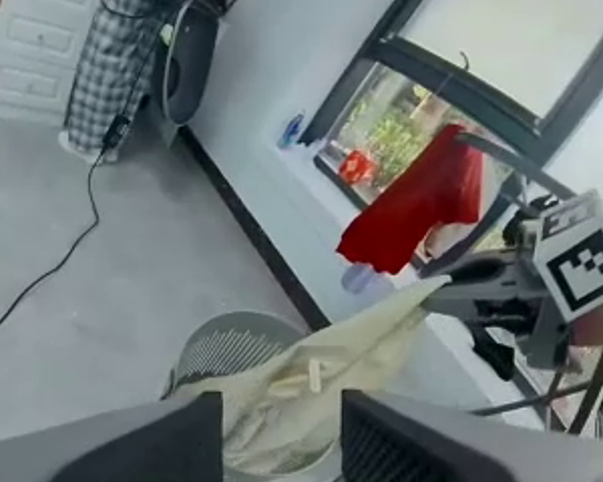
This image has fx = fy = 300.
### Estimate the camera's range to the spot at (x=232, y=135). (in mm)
1542 mm

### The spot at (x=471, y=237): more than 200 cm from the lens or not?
Nope

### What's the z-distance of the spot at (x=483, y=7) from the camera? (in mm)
1023 mm

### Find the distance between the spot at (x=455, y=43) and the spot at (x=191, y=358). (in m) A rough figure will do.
1.53 m

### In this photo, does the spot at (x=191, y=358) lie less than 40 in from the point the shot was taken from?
Yep

